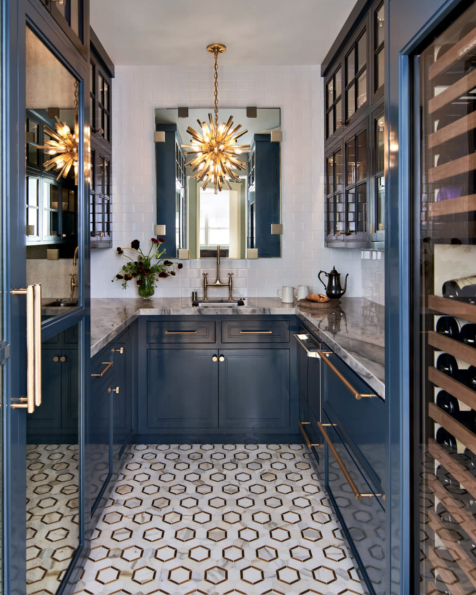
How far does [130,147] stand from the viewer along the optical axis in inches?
154

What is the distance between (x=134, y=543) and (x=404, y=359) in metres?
1.65

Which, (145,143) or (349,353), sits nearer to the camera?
(349,353)

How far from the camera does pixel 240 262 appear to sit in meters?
4.05

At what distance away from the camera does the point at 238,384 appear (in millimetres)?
3419

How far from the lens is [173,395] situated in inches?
134

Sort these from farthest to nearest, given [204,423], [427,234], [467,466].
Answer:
[204,423] > [427,234] > [467,466]

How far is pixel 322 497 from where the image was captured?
107 inches

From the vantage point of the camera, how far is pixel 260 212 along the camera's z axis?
13.2ft

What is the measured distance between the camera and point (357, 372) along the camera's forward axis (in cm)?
183

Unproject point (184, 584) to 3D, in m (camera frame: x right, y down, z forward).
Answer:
(-0.23, 1.20, 1.99)

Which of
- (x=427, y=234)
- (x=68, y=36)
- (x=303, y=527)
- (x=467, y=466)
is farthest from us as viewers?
(x=303, y=527)

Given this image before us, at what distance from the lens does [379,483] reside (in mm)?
1648

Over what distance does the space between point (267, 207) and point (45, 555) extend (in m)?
3.10

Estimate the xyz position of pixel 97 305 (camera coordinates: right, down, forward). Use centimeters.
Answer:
(-106, 6, 351)

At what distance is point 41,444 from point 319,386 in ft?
5.29

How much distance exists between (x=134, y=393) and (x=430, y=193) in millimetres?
2557

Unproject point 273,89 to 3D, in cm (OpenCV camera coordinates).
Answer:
(30, -178, 396)

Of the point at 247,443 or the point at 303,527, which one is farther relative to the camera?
the point at 247,443

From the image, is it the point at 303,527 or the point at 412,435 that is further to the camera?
the point at 303,527

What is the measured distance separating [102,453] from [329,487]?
3.98 ft

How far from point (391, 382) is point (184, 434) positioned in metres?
2.28

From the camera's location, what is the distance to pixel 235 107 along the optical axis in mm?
3926
